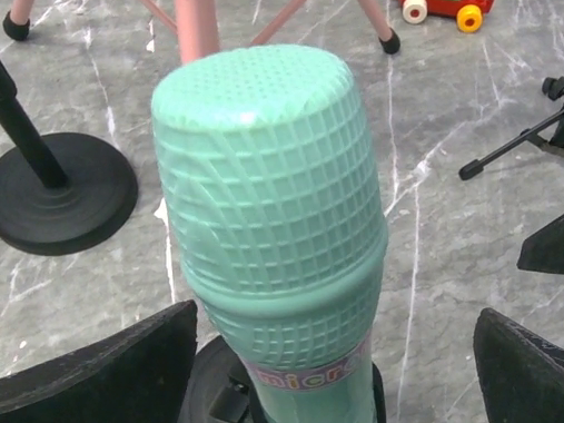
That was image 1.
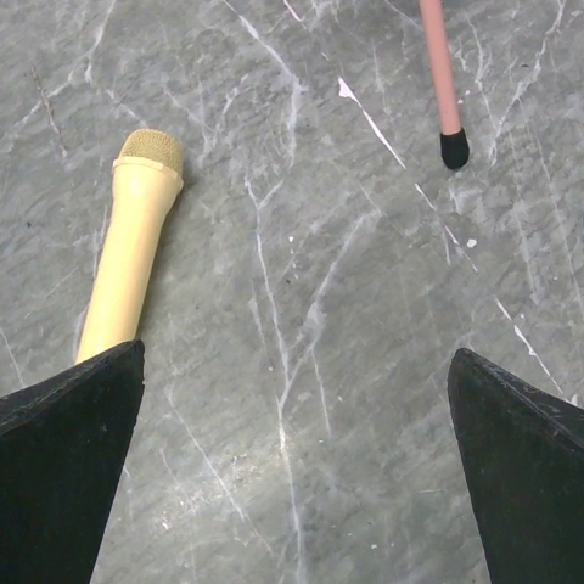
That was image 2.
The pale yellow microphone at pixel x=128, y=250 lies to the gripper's left.
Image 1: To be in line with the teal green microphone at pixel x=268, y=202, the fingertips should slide 0.008 m left.
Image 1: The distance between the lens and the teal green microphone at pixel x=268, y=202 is 0.078 m.
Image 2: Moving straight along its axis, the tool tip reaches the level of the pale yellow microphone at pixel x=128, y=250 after 0.164 m.
